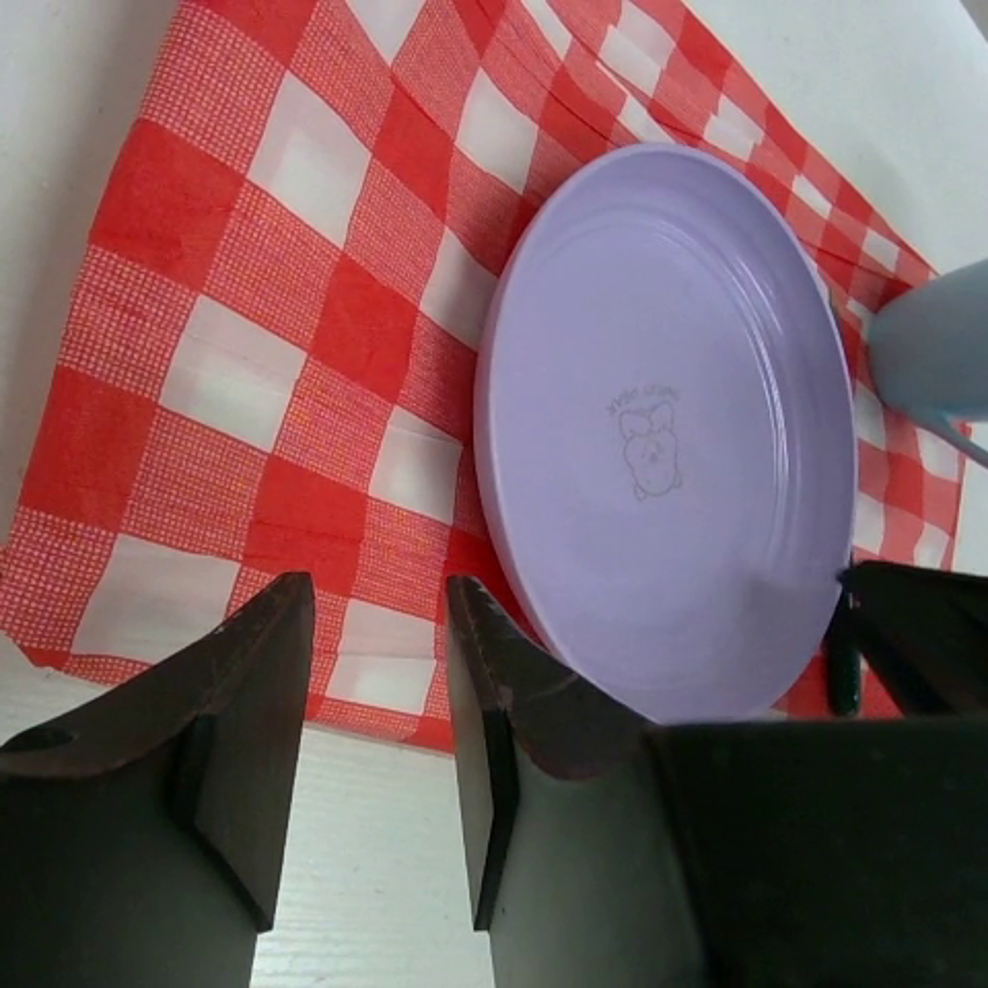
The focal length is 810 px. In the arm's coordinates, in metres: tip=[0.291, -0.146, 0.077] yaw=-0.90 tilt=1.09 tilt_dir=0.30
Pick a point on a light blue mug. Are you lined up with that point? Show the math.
Light blue mug: pixel (976, 344)
Going straight down, the gripper lands at: (245, 589)
Offset right in the image ≈ 0.321 m
Offset up in the image ≈ 0.102 m
Image right, in the arm's axes = (cos(yaw), sin(yaw)) = (cos(-0.90), sin(-0.90)) = (0.622, -0.783)
Image up, in the arm's axes = (-sin(yaw), cos(yaw)) = (0.783, 0.622)
Move = offset right · image right + offset up · image up = 0.321 · (0.622, -0.783) + 0.102 · (0.783, 0.622) = (0.280, -0.188) m
Target = tip + move = (0.291, -0.146) + (0.280, -0.188) = (0.571, -0.334) m
Length of the move = √(0.280² + (-0.188)²) = 0.337 m
Lined up (within 0.02 m)? 0.337 ≥ 0.02, so no
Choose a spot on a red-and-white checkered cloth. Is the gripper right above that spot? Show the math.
Red-and-white checkered cloth: pixel (336, 165)
Going straight down, the gripper lands at: (245, 589)
Offset right in the image ≈ 0.010 m
Offset up in the image ≈ 0.103 m
Image right, in the arm's axes = (cos(yaw), sin(yaw)) = (cos(-0.90), sin(-0.90)) = (0.622, -0.783)
Image up, in the arm's axes = (-sin(yaw), cos(yaw)) = (0.783, 0.622)
Move = offset right · image right + offset up · image up = 0.010 · (0.622, -0.783) + 0.103 · (0.783, 0.622) = (0.087, 0.056) m
Target = tip + move = (0.291, -0.146) + (0.087, 0.056) = (0.378, -0.090) m
Length of the move = √(0.087² + 0.056²) = 0.103 m
Lined up (within 0.02 m)? 0.103 ≥ 0.02, so no
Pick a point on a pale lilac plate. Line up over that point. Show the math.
Pale lilac plate: pixel (665, 427)
Going straight down, the gripper lands at: (245, 589)
Offset right in the image ≈ 0.160 m
Offset up in the image ≈ 0.057 m
Image right, in the arm's axes = (cos(yaw), sin(yaw)) = (cos(-0.90), sin(-0.90)) = (0.622, -0.783)
Image up, in the arm's axes = (-sin(yaw), cos(yaw)) = (0.783, 0.622)
Move = offset right · image right + offset up · image up = 0.160 · (0.622, -0.783) + 0.057 · (0.783, 0.622) = (0.144, -0.090) m
Target = tip + move = (0.291, -0.146) + (0.144, -0.090) = (0.435, -0.236) m
Length of the move = √(0.144² + (-0.090)²) = 0.170 m
Lined up already (within 0.02 m)? 0.170 ≥ 0.02, so no
